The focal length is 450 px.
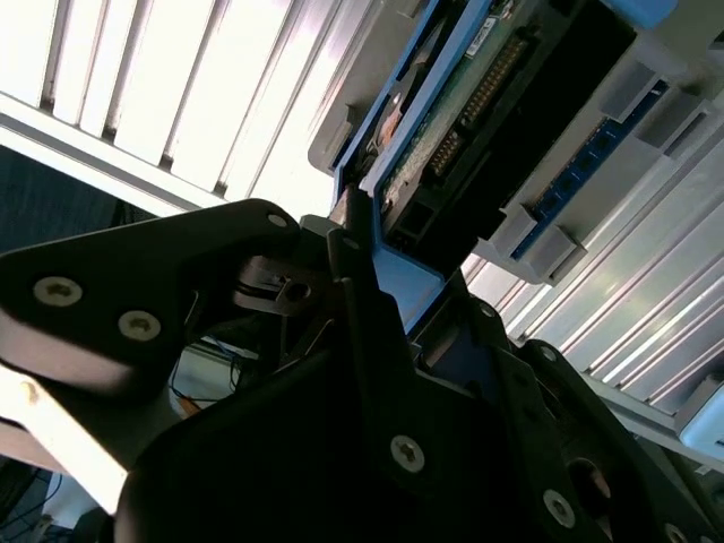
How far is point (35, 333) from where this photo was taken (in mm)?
63

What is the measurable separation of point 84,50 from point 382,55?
0.184 m

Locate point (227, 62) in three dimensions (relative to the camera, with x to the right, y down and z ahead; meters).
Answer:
(-0.083, -0.128, 0.277)

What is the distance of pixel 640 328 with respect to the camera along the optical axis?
38.2 cm

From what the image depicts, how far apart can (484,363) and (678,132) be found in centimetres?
25.4

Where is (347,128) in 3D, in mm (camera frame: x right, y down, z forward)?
(-8, -87, 279)

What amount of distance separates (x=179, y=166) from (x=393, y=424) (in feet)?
0.960

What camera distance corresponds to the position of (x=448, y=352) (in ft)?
0.404

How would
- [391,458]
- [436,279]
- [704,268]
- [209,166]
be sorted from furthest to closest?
[704,268] → [209,166] → [436,279] → [391,458]

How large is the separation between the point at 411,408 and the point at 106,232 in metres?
0.065

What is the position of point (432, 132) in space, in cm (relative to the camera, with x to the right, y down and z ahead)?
(2.1, -3.9, 13.0)

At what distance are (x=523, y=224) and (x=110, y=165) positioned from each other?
29.1 centimetres

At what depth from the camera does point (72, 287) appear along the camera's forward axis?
0.071 metres

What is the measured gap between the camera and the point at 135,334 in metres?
0.070

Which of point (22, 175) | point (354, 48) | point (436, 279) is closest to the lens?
point (436, 279)

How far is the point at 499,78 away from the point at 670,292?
339 mm

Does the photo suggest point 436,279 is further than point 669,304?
No

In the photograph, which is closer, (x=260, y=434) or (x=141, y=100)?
(x=260, y=434)

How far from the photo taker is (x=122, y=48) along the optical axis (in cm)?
27.2

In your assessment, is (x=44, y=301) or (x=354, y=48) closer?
(x=44, y=301)

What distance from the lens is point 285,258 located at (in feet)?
0.360

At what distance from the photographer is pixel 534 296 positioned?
36.7 centimetres

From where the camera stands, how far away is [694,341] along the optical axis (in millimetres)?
389
